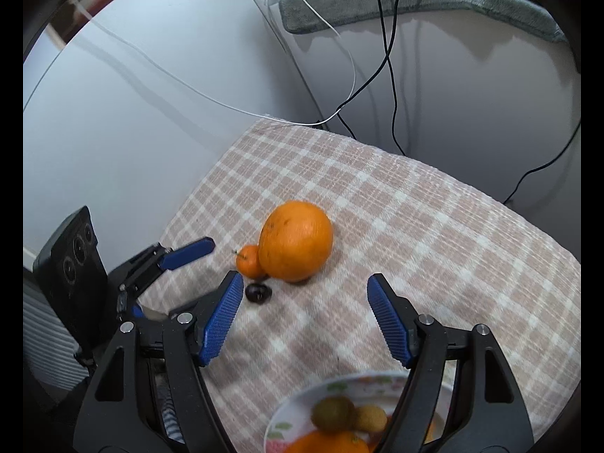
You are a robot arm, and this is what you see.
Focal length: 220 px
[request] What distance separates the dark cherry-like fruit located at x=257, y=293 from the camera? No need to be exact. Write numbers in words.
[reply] two hundred two millimetres
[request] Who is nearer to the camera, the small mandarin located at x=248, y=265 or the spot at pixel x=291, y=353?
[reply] the spot at pixel x=291, y=353
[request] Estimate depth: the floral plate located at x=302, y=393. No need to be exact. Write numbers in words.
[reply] one hundred twenty-five millimetres
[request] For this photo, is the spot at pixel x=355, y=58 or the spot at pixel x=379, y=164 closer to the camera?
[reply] the spot at pixel x=379, y=164
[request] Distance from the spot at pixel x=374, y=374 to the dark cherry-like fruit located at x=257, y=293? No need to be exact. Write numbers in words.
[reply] one hundred thirty-four millimetres
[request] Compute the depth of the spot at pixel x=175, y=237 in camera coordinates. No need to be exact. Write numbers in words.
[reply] three hundred twenty-three millimetres
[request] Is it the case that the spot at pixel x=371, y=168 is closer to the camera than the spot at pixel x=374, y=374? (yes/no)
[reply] no
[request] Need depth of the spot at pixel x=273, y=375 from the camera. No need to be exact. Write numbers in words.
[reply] one hundred sixty-eight millimetres
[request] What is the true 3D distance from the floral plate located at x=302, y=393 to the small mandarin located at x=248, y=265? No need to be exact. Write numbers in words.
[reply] one hundred thirty-three millimetres
